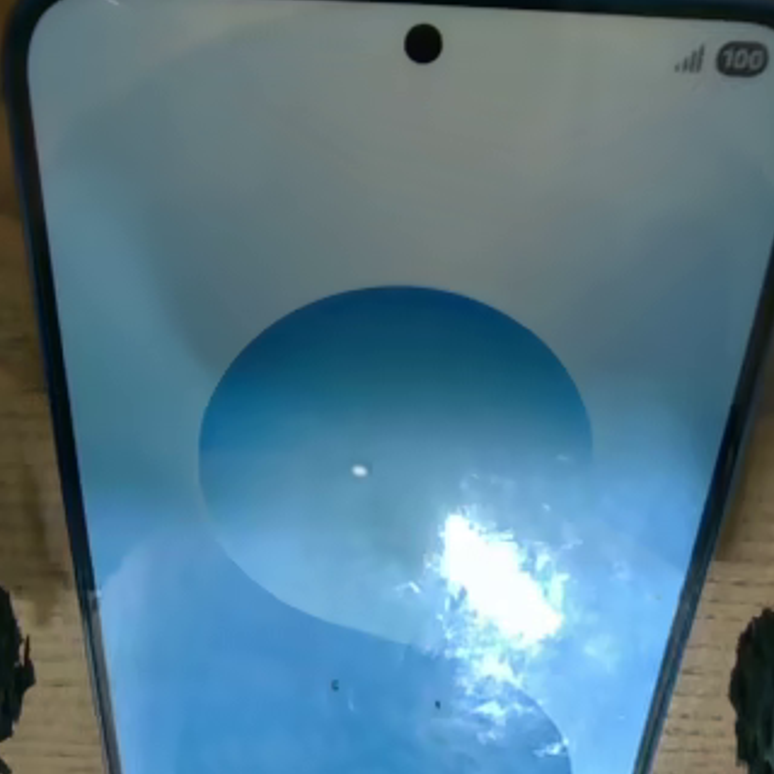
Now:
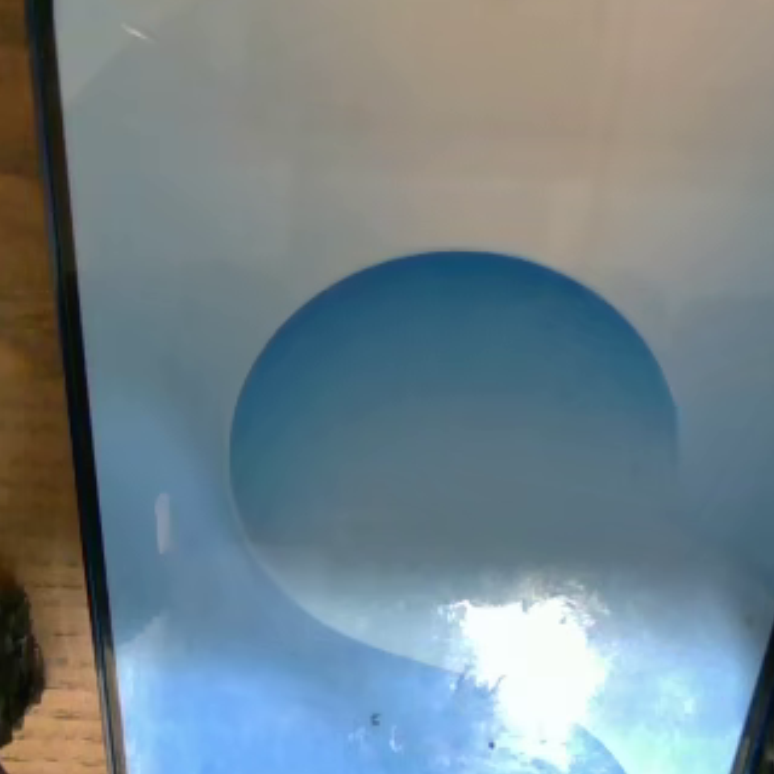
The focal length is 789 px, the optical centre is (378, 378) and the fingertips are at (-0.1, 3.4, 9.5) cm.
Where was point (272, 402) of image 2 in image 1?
[237, 414]
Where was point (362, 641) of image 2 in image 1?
[322, 619]
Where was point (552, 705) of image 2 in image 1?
[490, 669]
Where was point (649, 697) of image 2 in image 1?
[574, 660]
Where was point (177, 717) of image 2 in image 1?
[162, 684]
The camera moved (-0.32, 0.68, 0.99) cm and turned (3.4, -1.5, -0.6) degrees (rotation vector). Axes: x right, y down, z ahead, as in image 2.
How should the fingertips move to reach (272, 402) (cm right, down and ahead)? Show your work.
Same point in image 1: (237, 414)
Lens distortion: small
With the camera's turn undone = (237, 414) rotated by (-3.4, 1.5, 0.6) degrees = (257, 459)
Parallax in y = 459 - 402 = 57 px
Pixels from centre = 459 - 378 = 81 px
Depth = (focal length × move down - pixels from centre × move ahead) / parallax = (789 × 0.68 - 81 × 0.99) / 57 = (536.52 - 80.19) / 57 = 456.33 / 57 = 8.0 cm
Right of the camera = (x - centre x) × depth / focal length = (272 - 378) × 8.0 / 789 = -1.1 cm
Down from the camera = (y - centre y) × depth / focal length = (402 - 378) × 8.0 / 789 = 0.2 cm
From the fingertips = (right, down, depth) - fingertips = (-1.1, 0.2, 8.0) - (-0.1, 3.4, 9.5) = (-1.0, -3.2, -1.5) cm
Between the fingers? no
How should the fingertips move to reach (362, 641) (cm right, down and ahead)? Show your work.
Same point in image 1: (322, 619)
Lens distortion: small
With the camera's turn undone = (322, 619) rotated by (-3.4, 1.5, 0.6) degrees = (339, 670)
Parallax in y = 670 - 641 = 29 px
Pixels from centre = 670 - 378 = 292 px
Depth = (focal length × move down - pixels from centre × move ahead) / parallax = (789 × 0.68 - 292 × 0.99) / 29 = (536.52 - 289.08) / 29 = 247.44 / 29 = 8.5 cm
Right of the camera = (x - centre x) × depth / focal length = (362 - 378) × 8.5 / 789 = -0.2 cm
Down from the camera = (y - centre y) × depth / focal length = (641 - 378) × 8.5 / 789 = 2.8 cm
From the fingertips = (right, down, depth) - fingertips = (-0.2, 2.8, 8.5) - (-0.1, 3.4, 9.5) = (-0.1, -0.6, -1.0) cm
Between the fingers? yes
